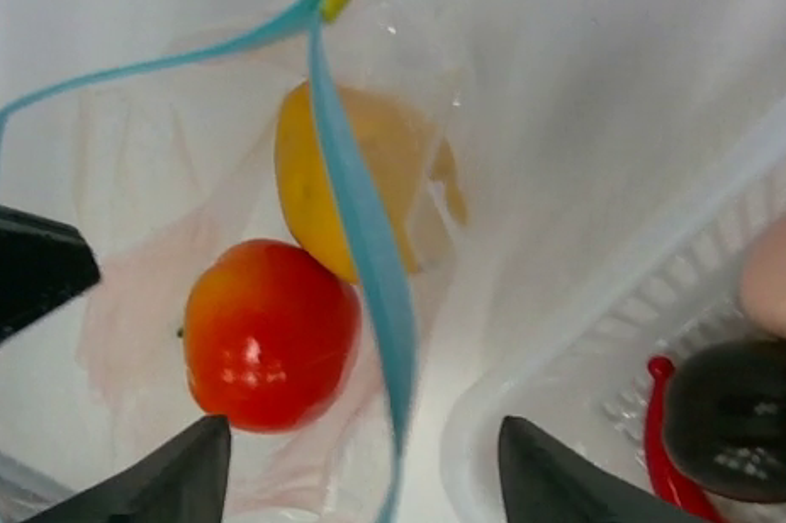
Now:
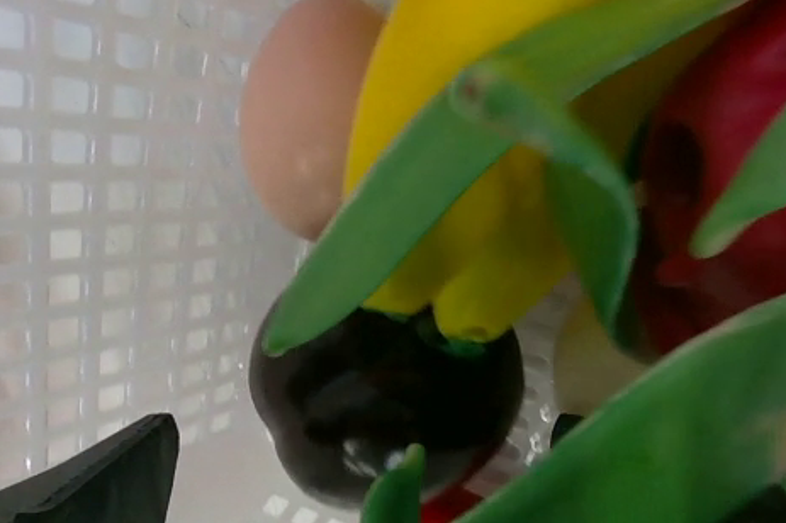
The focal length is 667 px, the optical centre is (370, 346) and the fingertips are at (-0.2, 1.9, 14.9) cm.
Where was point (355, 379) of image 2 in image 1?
[775, 422]
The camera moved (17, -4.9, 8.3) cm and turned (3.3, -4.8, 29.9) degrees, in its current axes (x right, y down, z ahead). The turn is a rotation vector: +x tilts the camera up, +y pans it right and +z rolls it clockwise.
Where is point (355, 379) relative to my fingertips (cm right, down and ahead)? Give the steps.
Same point in image 1: (775, 422)
Lens distortion: small
Without the rotation = (775, 422) rotated by (-3.3, 4.8, -29.9) degrees = (846, 225)
Shift in x = 846 − 355 = 491 px
Pixels from centre = 846 − 370 = 476 px
Depth = (focal length × move right − pixels from centre × move ahead) ÷ shift = (667 × 17 − 476 × 8.3) ÷ 491 = (11339 − 3950.8) ÷ 491 = 7388.2 ÷ 491 = 15.0 cm
Right of the camera = (x − centre x) × depth ÷ focal length = (355 − 370) × 15.0 ÷ 667 = -0.3 cm
Down from the camera = (y − centre y) × depth ÷ focal length = (379 − 346) × 15.0 ÷ 667 = 0.7 cm
Offset = (right, down, depth) − fingertips = (-0.3, 0.7, 15.0) − (-0.2, 1.9, 14.9) = (-0.1, -1.2, 0.1) cm
Between the fingers? maybe
